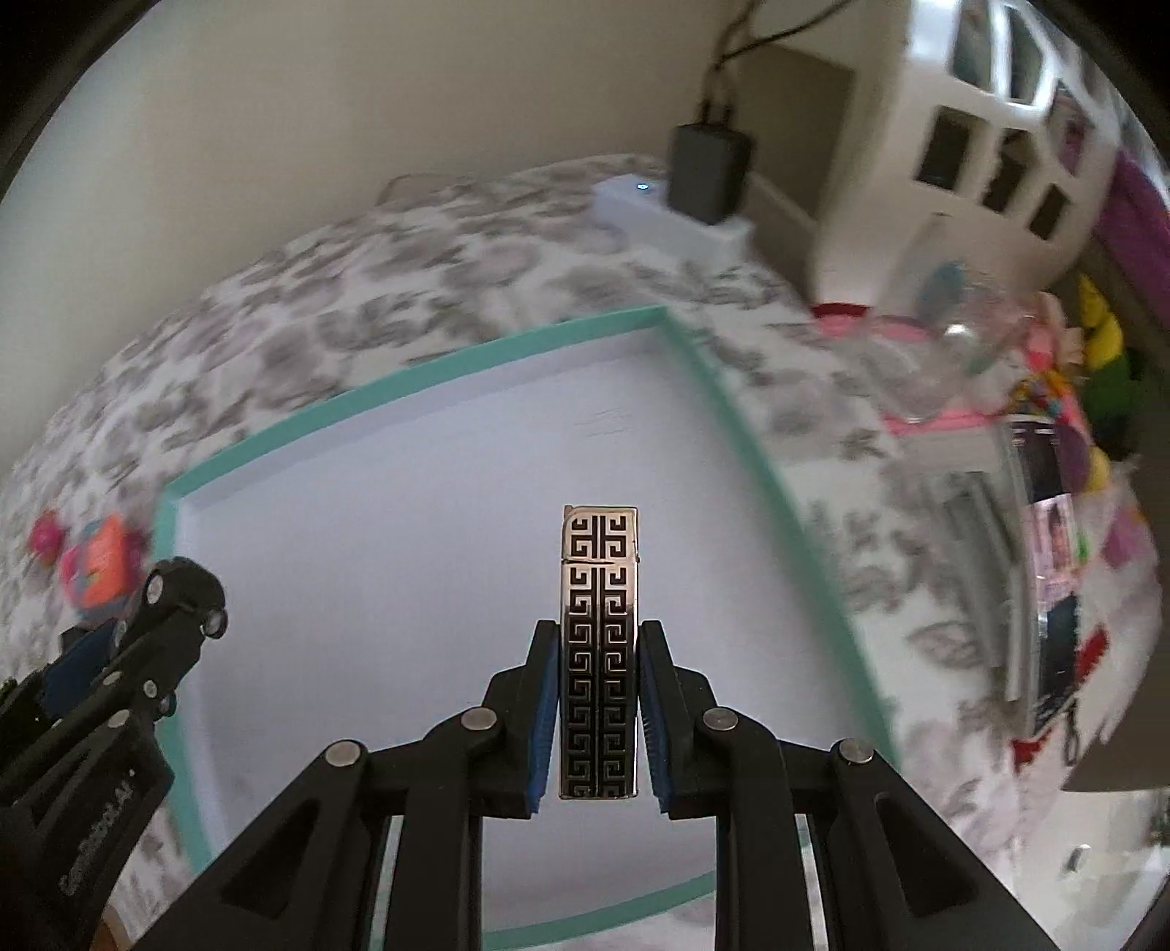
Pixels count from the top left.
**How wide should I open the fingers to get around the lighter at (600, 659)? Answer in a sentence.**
For the lighter at (600, 659), the width is 1.9 cm.

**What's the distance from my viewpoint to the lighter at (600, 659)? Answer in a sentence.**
The estimated depth of the lighter at (600, 659) from the camera is 11.0 cm.

